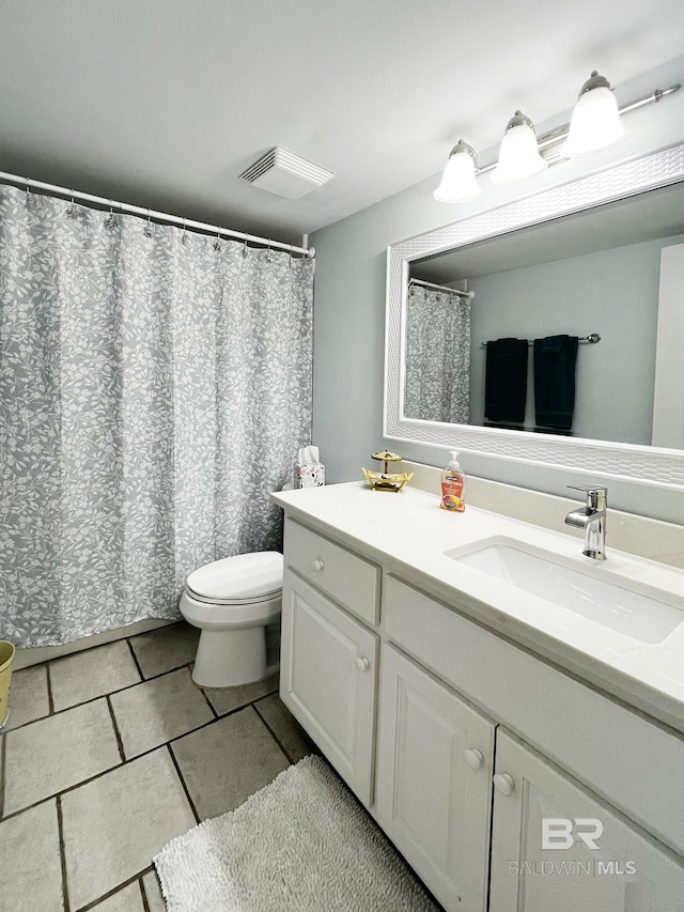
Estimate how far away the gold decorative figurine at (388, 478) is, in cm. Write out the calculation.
Opposite edges: (363, 474), (413, 475)
Real size: about 19.8 cm
Size in pixels = sqrt((413 - 363)^2 + (475 - 474)^2) = 50 px
Focal length: about 430 px
Depth = focal length * real size / size in pixels = 430 * 19.8 / 50 = 170.3 cm
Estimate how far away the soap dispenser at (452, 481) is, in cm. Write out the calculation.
Opposite edges: (452, 451), (452, 511)
Real size: about 20.7 cm
Size in pixels = 511 - 451 = 60 px
Depth = focal length * real size / size in pixels = 430 * 20.7 / 60 = 148.3 cm
